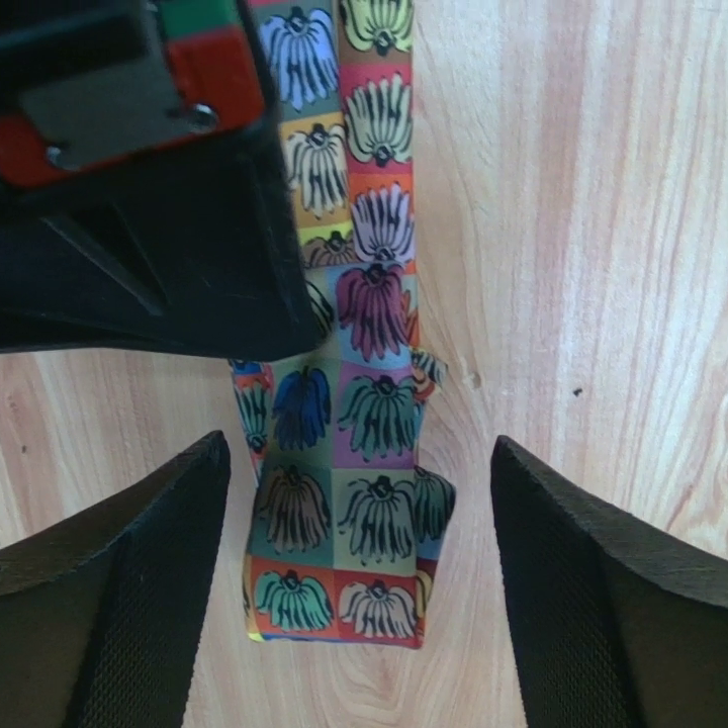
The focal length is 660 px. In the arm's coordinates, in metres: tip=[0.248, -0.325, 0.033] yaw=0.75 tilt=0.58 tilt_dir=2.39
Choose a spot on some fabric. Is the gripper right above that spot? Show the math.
Fabric: pixel (350, 507)
Spot straight below the gripper: (358, 454)
Error right in the picture: about -0.001 m
Error up in the picture: about -0.003 m
Picture right, in the arm's axes = (cos(yaw), sin(yaw)) = (cos(0.75), sin(0.75)) = (0.732, 0.682)
Picture up, in the arm's axes = (-sin(yaw), cos(yaw)) = (-0.682, 0.732)
Move = error right * picture right + error up * picture up = -0.001 * (0.732, 0.682) + (-0.003) * (-0.682, 0.732) = (0.001, -0.003) m
New position = tip + move = (0.248, -0.325) + (0.001, -0.003) = (0.249, -0.328) m
Distance to move = sqrt(0.001^2 + (-0.003)^2) = 0.003 m
Lined up (within 0.02 m)? 0.003 < 0.02, so yes
